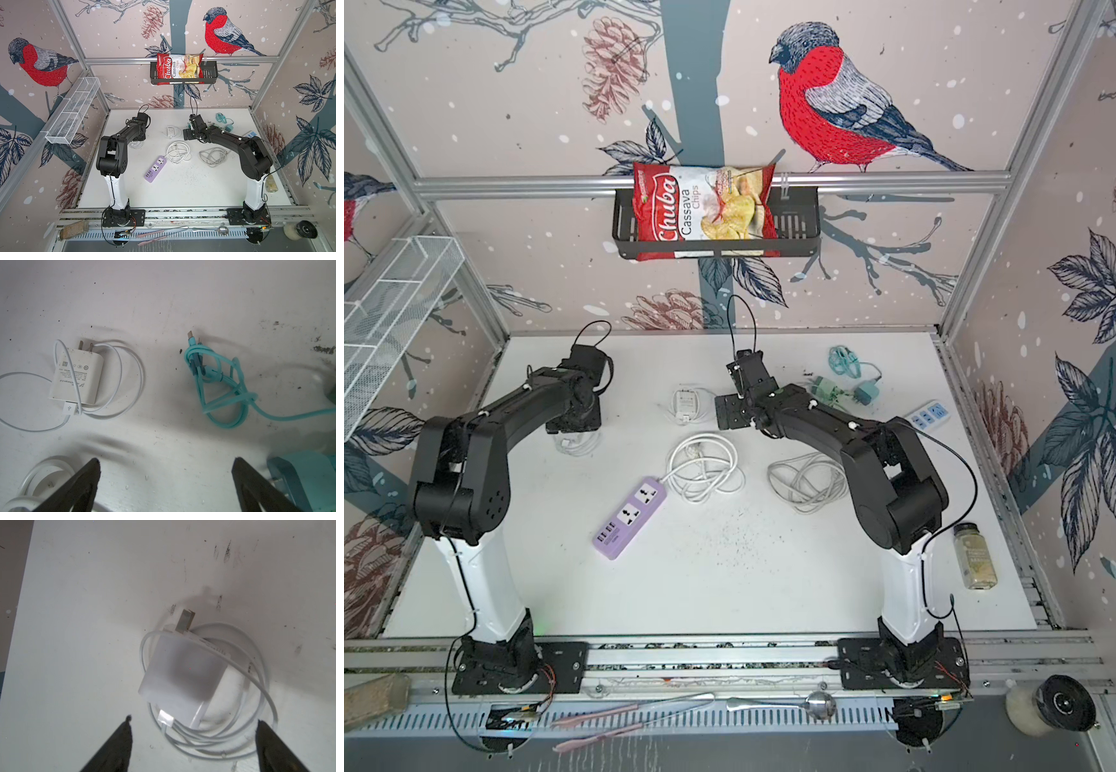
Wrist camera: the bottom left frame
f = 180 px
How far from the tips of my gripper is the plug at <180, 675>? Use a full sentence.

Right now, the plug at <180, 675> is 3.6 cm from the gripper tips.

